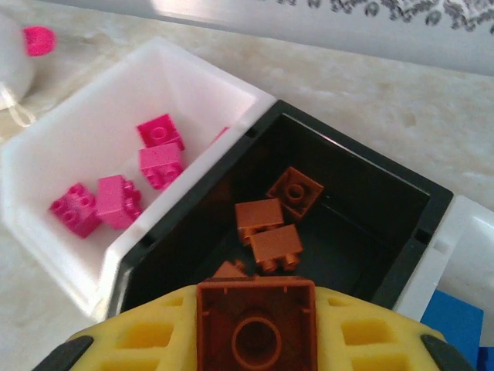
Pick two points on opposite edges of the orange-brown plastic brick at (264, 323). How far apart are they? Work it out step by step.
True size ≈ 2.7 cm
Opposite edges: (197, 323), (315, 323)
Size in pixels = 315 - 197 = 118 px
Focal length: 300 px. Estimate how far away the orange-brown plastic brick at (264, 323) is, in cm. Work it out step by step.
Depth = focal length · true size / size in pixels = 300 · 2.7 / 118 = 6.9 cm
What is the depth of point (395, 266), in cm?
15.0
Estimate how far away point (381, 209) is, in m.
0.201
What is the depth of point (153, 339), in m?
0.067
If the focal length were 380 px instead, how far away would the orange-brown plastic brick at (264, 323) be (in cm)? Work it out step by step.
Depth = focal length · true size / size in pixels = 380 · 2.7 / 118 = 8.7 cm
